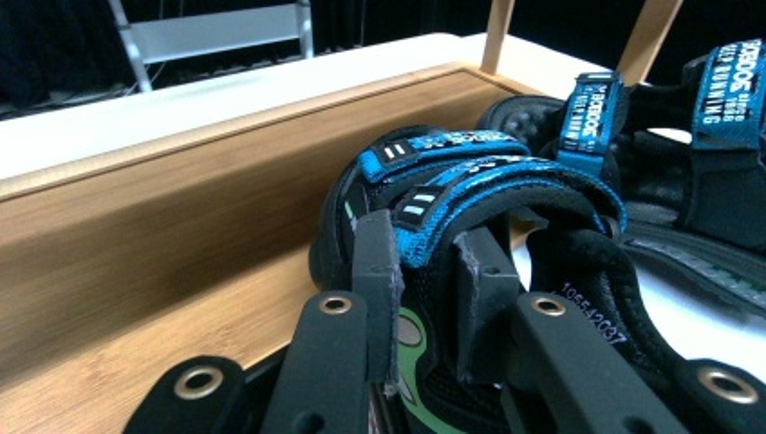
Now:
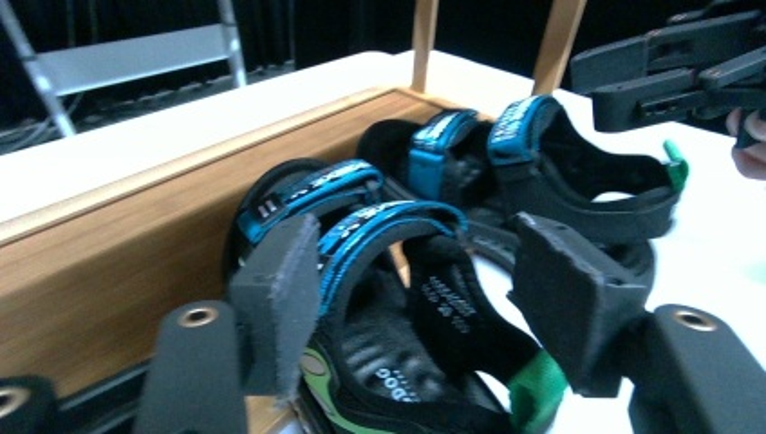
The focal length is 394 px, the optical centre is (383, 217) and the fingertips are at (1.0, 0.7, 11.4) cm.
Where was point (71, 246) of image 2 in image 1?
[136, 187]
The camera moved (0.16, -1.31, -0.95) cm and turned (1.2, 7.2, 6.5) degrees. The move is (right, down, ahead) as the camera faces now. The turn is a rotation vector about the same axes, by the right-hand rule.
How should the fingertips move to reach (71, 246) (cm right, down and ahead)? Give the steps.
In image 1: (136, 187)
Lens distortion: small, but the parallax is too slight for a reliable depth
Depth by eye ≈ 24.1 cm
Right of the camera ≈ -19.3 cm
Down from the camera ≈ 1.8 cm
From the fingertips = (right, down, depth) - fingertips = (-19.3, 1.8, 24.1) - (1.0, 0.7, 11.4) = (-20.3, 1.1, 12.7) cm
Would the fingertips close on that exact spot? no
